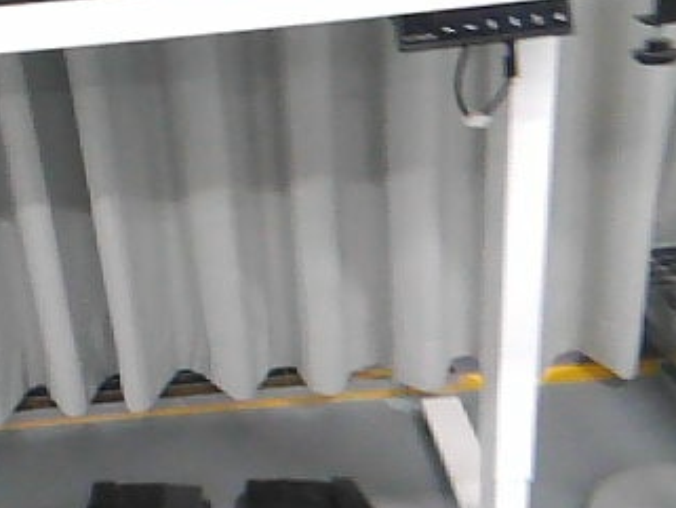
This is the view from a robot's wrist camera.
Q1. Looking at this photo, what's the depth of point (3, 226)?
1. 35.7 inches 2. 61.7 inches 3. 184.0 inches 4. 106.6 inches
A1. 2

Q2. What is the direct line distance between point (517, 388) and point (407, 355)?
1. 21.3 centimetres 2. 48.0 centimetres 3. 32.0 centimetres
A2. 2

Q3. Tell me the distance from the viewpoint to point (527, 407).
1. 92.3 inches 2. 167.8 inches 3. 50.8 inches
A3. 3

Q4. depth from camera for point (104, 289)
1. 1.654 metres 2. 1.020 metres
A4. 1

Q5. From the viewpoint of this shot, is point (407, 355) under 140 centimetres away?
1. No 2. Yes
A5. 1

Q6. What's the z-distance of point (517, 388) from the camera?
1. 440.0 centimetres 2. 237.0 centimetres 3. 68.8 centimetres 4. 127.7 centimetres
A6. 4

